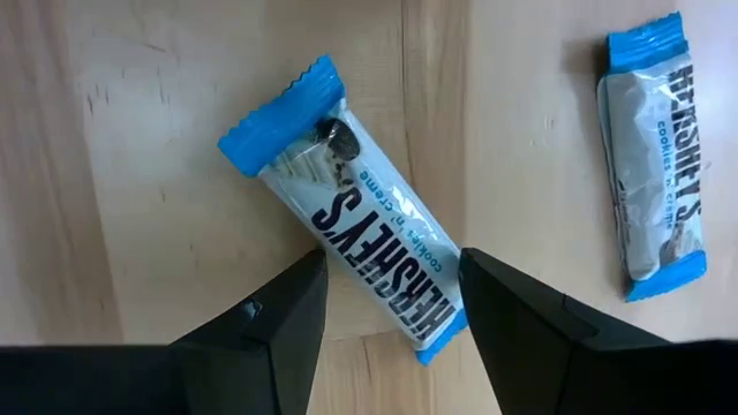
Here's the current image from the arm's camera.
- move needed by the fingertips to reach the blue-and-white candy near column 358, row 248, gripper frame
- 1.3 centimetres left; 1.2 centimetres up; 1.1 centimetres back.
